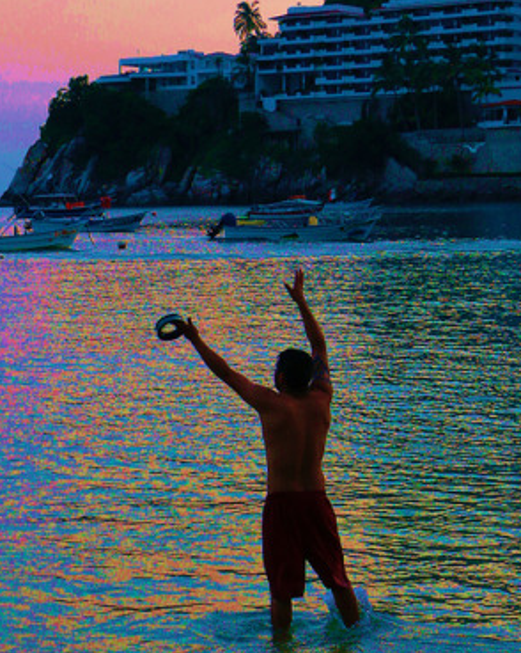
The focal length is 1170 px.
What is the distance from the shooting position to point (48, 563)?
9.31 m

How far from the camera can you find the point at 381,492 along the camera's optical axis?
38.2 feet

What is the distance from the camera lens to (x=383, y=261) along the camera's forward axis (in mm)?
53073

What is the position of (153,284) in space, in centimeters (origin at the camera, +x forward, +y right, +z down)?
(4301, -397, -154)

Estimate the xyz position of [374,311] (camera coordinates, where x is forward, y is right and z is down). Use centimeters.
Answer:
(3114, 302, -40)

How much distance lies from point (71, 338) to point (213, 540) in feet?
55.2

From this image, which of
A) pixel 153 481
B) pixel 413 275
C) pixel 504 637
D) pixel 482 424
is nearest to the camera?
pixel 504 637

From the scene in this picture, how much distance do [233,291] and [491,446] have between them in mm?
25680

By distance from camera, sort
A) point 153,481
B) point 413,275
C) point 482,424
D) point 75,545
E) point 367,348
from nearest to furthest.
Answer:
1. point 75,545
2. point 153,481
3. point 482,424
4. point 367,348
5. point 413,275

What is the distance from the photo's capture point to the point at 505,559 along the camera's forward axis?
9.30m

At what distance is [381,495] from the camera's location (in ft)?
37.7

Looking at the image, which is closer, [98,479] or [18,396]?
[98,479]

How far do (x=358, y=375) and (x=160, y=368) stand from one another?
380 cm

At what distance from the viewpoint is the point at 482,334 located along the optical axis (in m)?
25.2

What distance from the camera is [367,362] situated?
69.7ft

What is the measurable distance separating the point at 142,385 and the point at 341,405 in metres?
3.75

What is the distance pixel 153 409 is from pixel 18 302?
68.2 feet

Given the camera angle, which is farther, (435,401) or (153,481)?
(435,401)

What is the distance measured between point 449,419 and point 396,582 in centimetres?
688

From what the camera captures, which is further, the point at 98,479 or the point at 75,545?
the point at 98,479

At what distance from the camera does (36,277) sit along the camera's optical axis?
48.4m

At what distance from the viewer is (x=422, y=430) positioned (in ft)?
48.4

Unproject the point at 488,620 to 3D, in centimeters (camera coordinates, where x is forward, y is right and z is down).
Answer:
(795, 153, 198)
